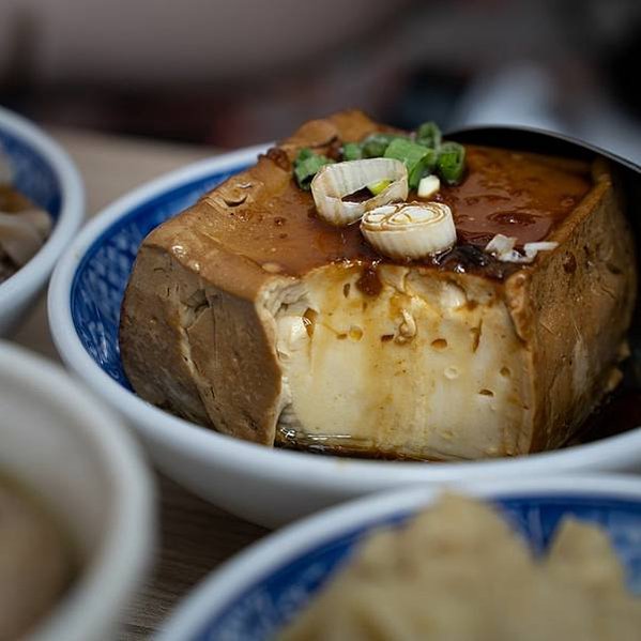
Bigger in real life: the white scallion ring seen at x=353, y=183 or the tofu?
Answer: the tofu
Length of the straight line joining the white scallion ring seen at x=353, y=183 and the tofu seen at x=385, y=321?
Answer: roughly 2.5 centimetres
